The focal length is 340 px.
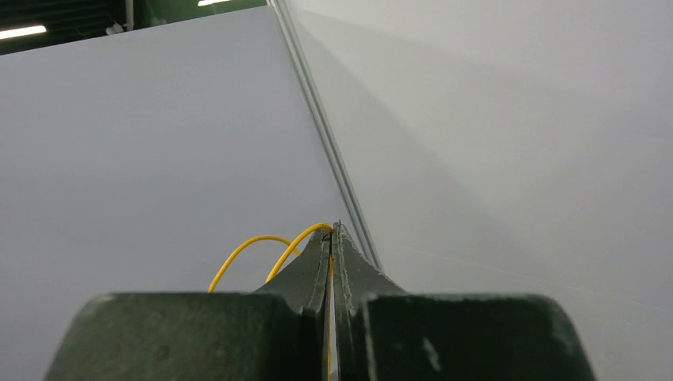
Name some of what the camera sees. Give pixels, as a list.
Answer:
- yellow cable (297,242)

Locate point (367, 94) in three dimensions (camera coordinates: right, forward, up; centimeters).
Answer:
(7.2, 74.6, 20.9)

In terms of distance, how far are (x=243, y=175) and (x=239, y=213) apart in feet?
0.299

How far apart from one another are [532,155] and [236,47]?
68.7 cm

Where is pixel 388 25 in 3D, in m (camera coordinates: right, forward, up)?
(0.098, 0.623, 0.301)

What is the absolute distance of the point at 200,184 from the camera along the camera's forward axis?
2.587 ft

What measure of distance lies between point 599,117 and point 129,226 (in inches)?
32.75

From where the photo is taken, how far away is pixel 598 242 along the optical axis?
472mm

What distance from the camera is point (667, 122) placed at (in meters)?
0.364

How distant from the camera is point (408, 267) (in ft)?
2.945

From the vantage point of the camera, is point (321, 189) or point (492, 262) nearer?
point (492, 262)

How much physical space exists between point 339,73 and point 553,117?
478 millimetres

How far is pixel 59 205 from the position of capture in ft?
2.175

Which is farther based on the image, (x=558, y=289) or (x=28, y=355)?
(x=28, y=355)

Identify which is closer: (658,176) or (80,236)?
(658,176)

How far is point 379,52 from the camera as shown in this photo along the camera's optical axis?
66.6 centimetres

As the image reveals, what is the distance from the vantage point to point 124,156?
2.348 feet

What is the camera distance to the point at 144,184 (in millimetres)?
733
